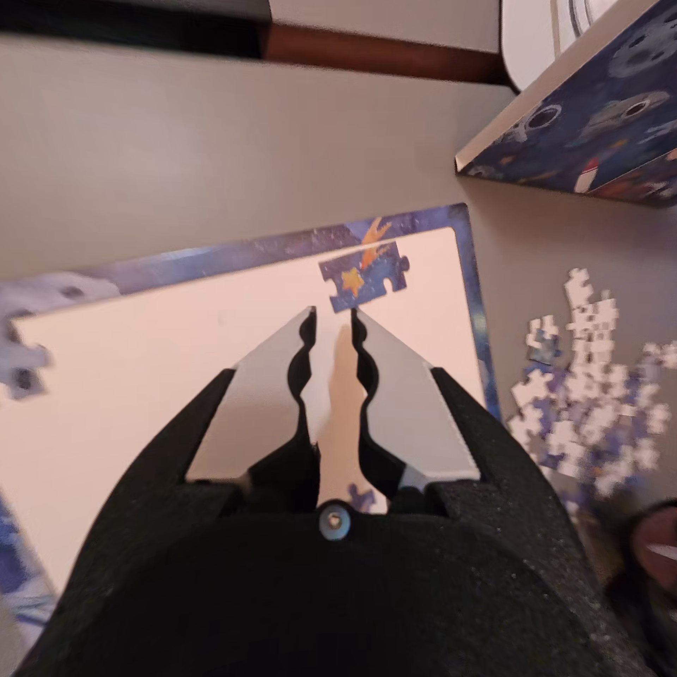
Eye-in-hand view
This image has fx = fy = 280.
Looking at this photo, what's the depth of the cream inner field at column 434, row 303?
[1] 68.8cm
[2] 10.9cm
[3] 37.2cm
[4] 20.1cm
4
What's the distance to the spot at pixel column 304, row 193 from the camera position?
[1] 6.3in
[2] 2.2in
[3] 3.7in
1
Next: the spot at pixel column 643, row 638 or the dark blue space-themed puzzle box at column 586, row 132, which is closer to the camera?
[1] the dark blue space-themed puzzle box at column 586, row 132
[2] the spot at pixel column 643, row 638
1
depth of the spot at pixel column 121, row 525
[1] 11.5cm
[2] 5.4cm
2
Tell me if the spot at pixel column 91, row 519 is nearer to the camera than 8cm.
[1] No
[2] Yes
1
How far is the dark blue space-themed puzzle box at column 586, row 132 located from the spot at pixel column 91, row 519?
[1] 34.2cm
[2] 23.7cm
1
